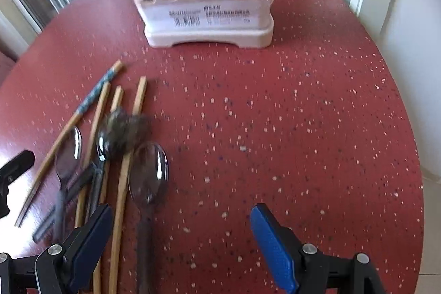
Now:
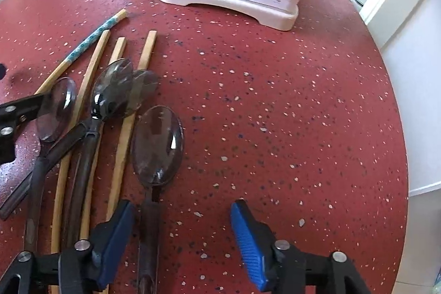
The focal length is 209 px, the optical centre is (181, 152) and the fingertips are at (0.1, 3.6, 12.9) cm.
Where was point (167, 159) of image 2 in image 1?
[155, 185]
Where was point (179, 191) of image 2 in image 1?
[170, 211]
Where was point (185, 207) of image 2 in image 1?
[175, 224]
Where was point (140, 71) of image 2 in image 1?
[134, 116]
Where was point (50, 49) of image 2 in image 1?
[65, 102]
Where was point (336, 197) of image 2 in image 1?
[328, 201]
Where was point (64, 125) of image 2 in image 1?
[80, 165]
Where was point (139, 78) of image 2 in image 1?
[131, 121]
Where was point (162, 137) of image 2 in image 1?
[151, 168]
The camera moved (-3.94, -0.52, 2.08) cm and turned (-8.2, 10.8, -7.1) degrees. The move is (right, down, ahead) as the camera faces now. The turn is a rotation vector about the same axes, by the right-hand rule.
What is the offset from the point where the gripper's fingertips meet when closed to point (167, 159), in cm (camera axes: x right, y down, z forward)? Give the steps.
In image 1: (155, 185)
Lens distortion: small
Corrected for the turn = (155, 185) rotated by (8.2, -10.8, 7.1) degrees = (112, 150)
Shift in x = 112 - 167 = -55 px
Pixels from centre = 112 - 181 = -69 px
Depth = (focal length * move right - pixels from centre * move ahead) / shift = (209 * (-3.94) - (-69) * 2.08) / (-55) = (-823.46 - (-143.52)) / (-55) = -679.94 / (-55) = 12.4 cm
Right of the camera = (x - centre x) * depth / focal length = (167 - 181) * 12.4 / 209 = -0.8 cm
Down from the camera = (y - centre y) * depth / focal length = (159 - 152) * 12.4 / 209 = 0.4 cm
From the fingertips = (right, down, depth) - fingertips = (-0.8, 0.4, 12.4) - (0.1, 3.6, 12.9) = (-0.9, -3.2, -0.5) cm
Would closing now pinch that exact spot? no
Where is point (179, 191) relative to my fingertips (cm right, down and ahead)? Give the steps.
In image 1: (170, 211)
Lens distortion: small
Corrected for the turn = (170, 211) rotated by (8.2, -10.8, 7.1) degrees = (125, 177)
Shift in x = 125 - 179 = -54 px
Pixels from centre = 125 - 181 = -56 px
Depth = (focal length * move right - pixels from centre * move ahead) / shift = (209 * (-3.94) - (-56) * 2.08) / (-54) = (-823.46 - (-116.48)) / (-54) = -706.98 / (-54) = 13.1 cm
Right of the camera = (x - centre x) * depth / focal length = (179 - 181) * 13.1 / 209 = -0.1 cm
Down from the camera = (y - centre y) * depth / focal length = (191 - 152) * 13.1 / 209 = 2.4 cm
From the fingertips = (right, down, depth) - fingertips = (-0.1, 2.4, 13.1) - (0.1, 3.6, 12.9) = (-0.2, -1.2, 0.2) cm
Would closing now pinch that exact spot? maybe
